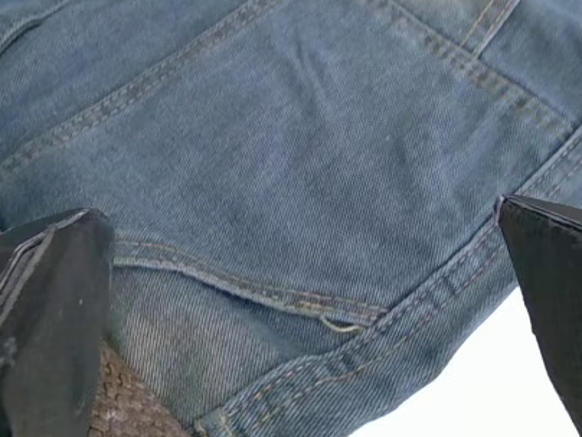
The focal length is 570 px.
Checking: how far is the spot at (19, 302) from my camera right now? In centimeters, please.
Roughly 6.6 centimeters from the viewpoint.
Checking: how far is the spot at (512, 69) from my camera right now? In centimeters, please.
Roughly 23.8 centimeters from the viewpoint.
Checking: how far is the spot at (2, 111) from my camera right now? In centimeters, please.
Roughly 20.8 centimeters from the viewpoint.
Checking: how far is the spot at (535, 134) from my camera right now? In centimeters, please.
Roughly 22.4 centimeters from the viewpoint.
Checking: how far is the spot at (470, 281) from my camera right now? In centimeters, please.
Roughly 19.5 centimeters from the viewpoint.
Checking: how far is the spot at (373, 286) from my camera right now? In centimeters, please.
Roughly 19.2 centimeters from the viewpoint.
